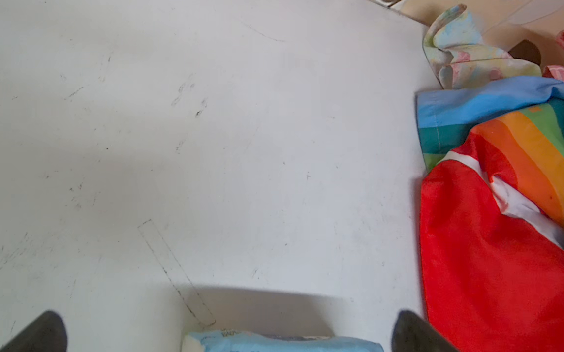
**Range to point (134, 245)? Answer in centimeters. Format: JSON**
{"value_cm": 24.3}

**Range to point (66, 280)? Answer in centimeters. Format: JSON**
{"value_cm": 21.4}

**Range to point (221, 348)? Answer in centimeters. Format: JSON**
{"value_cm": 20.1}

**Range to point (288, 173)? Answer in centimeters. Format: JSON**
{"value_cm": 33.6}

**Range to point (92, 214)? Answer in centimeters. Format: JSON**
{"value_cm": 23.4}

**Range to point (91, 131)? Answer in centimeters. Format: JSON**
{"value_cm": 25.1}

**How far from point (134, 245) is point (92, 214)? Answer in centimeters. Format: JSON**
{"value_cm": 3.8}

